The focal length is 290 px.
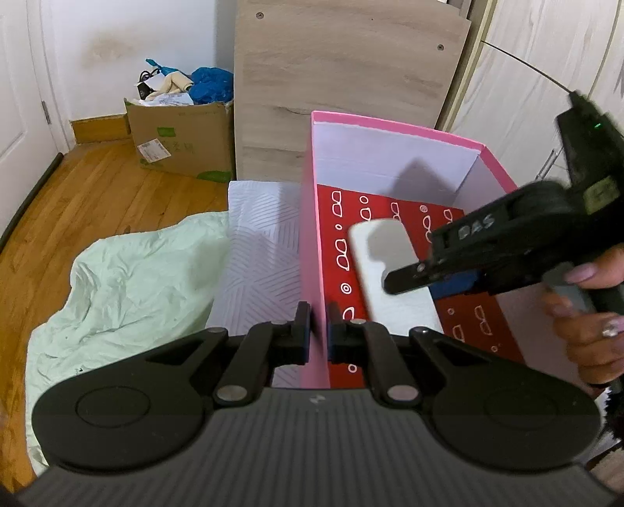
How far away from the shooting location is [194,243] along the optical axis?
2.223 ft

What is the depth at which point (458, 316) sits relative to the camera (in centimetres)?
23.3

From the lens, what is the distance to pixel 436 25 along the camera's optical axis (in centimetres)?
41.1

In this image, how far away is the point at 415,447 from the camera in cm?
4.1

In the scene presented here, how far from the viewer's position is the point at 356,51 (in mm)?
473

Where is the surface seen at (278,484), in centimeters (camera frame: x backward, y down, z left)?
(-3.4, 3.9, 0.6)

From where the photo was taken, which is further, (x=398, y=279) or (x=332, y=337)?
(x=398, y=279)

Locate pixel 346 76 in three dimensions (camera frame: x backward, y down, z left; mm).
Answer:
(-517, -331, -61)

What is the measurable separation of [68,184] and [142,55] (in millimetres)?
548

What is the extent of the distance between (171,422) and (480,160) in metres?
0.35

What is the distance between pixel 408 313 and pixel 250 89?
0.54 meters

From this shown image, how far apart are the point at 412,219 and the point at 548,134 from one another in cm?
60.1

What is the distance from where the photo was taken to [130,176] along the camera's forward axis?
84.2 centimetres

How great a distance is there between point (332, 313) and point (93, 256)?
2.252 ft

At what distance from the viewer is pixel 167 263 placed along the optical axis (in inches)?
24.58

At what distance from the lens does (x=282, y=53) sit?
0.48 meters

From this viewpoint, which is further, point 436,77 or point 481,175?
point 436,77

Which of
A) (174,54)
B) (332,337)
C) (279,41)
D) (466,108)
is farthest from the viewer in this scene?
(174,54)

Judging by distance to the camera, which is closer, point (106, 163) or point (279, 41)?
point (279, 41)

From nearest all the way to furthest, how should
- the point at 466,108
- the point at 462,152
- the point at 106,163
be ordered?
the point at 462,152
the point at 466,108
the point at 106,163

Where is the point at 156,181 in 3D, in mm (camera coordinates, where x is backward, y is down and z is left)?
(-835, -195, 516)

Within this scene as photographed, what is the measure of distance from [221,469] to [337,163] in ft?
0.96

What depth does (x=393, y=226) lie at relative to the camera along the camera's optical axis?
26.3cm
